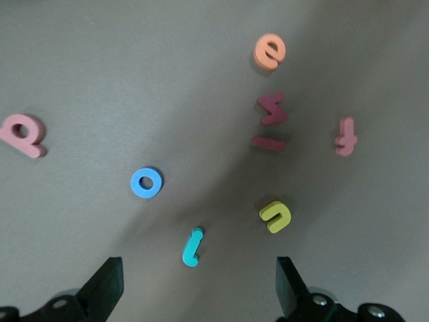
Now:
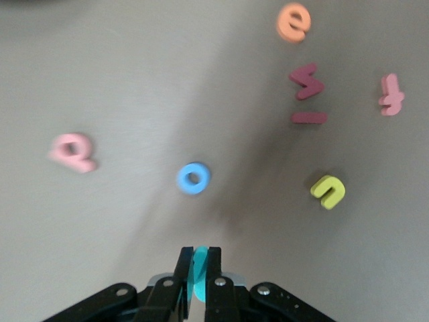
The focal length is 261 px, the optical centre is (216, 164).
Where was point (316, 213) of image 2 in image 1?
[261, 235]
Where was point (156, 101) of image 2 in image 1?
[122, 99]
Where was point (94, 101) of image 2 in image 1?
[56, 86]
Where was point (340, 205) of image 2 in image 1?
[284, 231]
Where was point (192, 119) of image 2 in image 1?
[156, 123]
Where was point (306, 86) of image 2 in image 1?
[271, 113]
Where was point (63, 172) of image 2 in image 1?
[7, 153]
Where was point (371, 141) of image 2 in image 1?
[322, 176]
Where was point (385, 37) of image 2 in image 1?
[349, 83]
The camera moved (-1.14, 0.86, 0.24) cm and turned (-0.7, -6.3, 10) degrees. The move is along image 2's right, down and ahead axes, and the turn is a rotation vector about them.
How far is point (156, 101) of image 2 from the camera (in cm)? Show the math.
Match in image 1: (122, 99)
Lens distortion: small
Corrected for the turn = (122, 99) rotated by (0.7, 6.3, -10) degrees = (143, 112)
Disparity in x = 143 - 156 = -13 px
Pixels from centre = 143 - 216 = -73 px
Depth = (focal length * move right - pixels from centre * move ahead) / disparity = (261 * (-1.14) - (-73) * 0.24) / (-13) = (-297.54 - (-17.52)) / (-13) = -280.02 / (-13) = 21.5 cm
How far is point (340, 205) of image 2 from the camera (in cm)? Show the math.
Match in image 1: (284, 231)
Lens distortion: small
Corrected for the turn = (284, 231) rotated by (0.7, 6.3, -10) degrees = (326, 214)
Disparity in x = 326 - 340 = -14 px
Pixels from centre = 326 - 216 = 110 px
Depth = (focal length * move right - pixels from centre * move ahead) / disparity = (261 * (-1.14) - 110 * 0.24) / (-14) = (-297.54 - 26.4) / (-14) = -323.94 / (-14) = 23.1 cm
